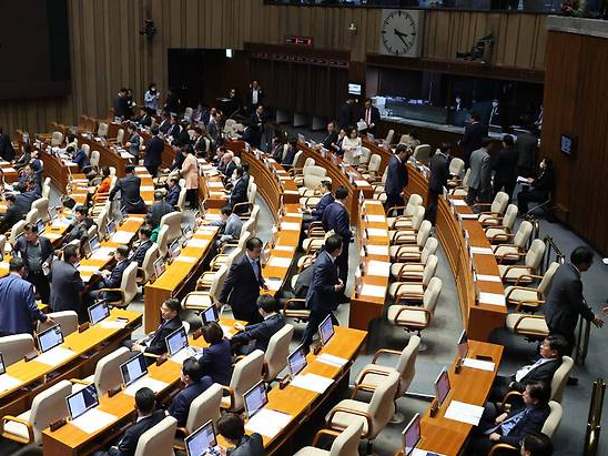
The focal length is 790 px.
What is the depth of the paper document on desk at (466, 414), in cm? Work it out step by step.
Endpoints: (447, 408), (481, 417)
True span ≈ 31.3 cm
Span in the image = √((481 − 447)² + (417 − 408)²) = 35 px
Distance from the camera = focal length × true span ÷ span in the image = 790 × 31.3 ÷ 35 = 706.5 cm
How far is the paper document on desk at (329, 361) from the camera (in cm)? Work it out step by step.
Endpoints: (316, 356), (345, 364)
True span ≈ 29.8 cm
Span in the image = √((345 − 316)² + (364 − 356)²) = 30 px
Distance from the camera = focal length × true span ÷ span in the image = 790 × 29.8 ÷ 30 = 784.7 cm
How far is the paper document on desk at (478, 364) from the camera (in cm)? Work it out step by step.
Endpoints: (462, 361), (495, 367)
True span ≈ 32.6 cm
Span in the image = √((495 − 462)² + (367 − 361)²) = 34 px
Distance from the camera = focal length × true span ÷ span in the image = 790 × 32.6 ÷ 34 = 757.5 cm
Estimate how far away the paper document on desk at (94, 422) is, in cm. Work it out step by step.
Endpoints: (70, 422), (117, 418)
True span ≈ 40.8 cm
Span in the image = √((117 − 70)² + (422 − 418)²) = 47 px
Distance from the camera = focal length × true span ÷ span in the image = 790 × 40.8 ÷ 47 = 685.8 cm
